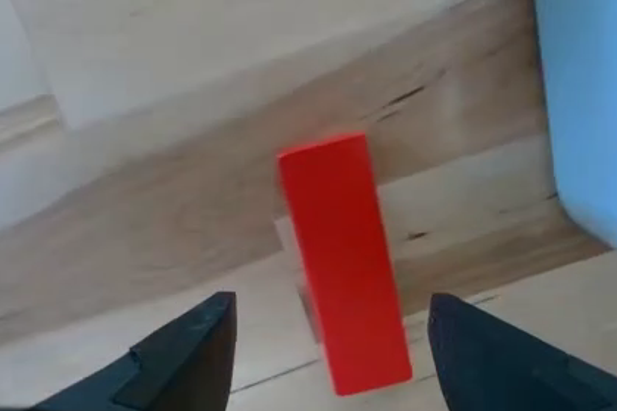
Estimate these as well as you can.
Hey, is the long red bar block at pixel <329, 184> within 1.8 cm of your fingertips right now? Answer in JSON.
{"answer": false}

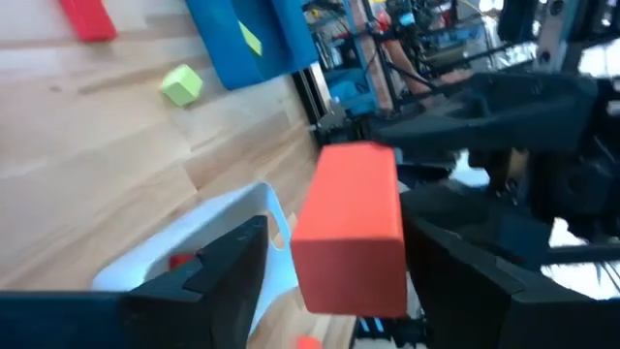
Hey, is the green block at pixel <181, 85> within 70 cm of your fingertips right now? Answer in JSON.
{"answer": true}

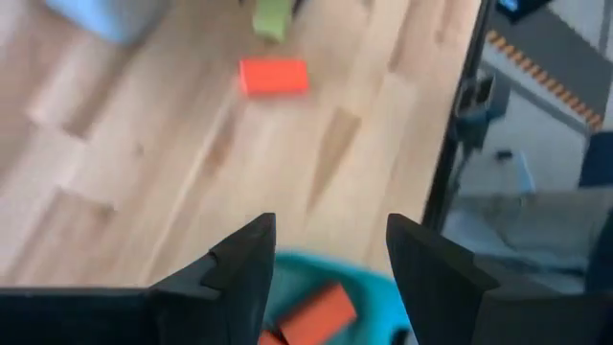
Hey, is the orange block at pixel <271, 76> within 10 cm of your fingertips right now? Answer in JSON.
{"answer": false}

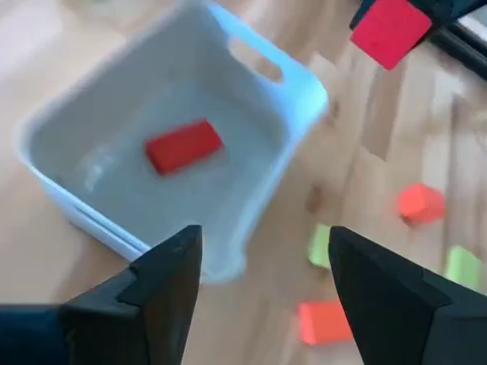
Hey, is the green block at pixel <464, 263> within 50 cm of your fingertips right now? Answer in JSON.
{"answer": true}

